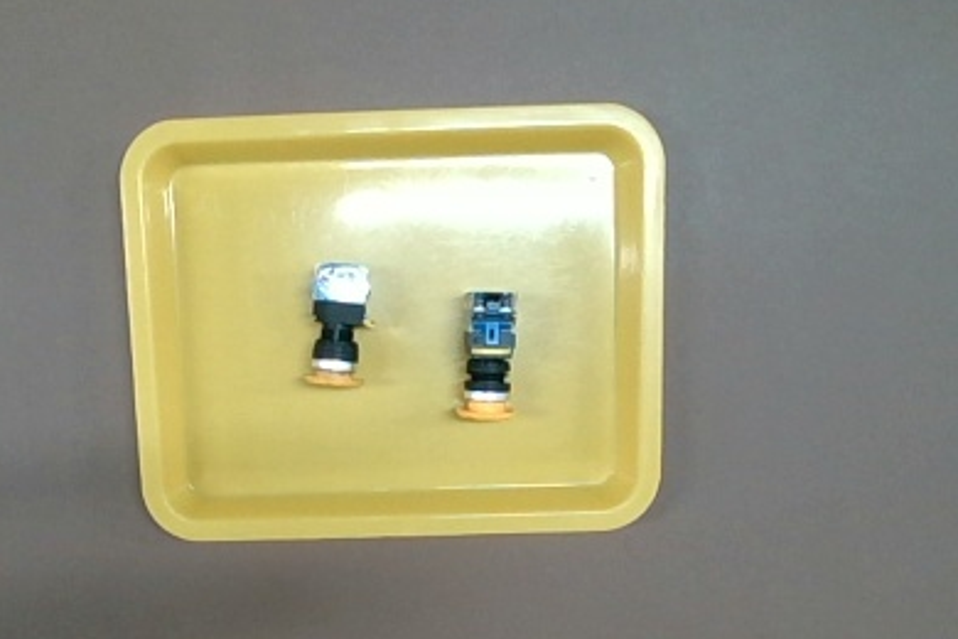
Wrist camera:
For a 44 centimetres opening, is the yellow tray narrow enough? Reply YES or NO. -> YES.
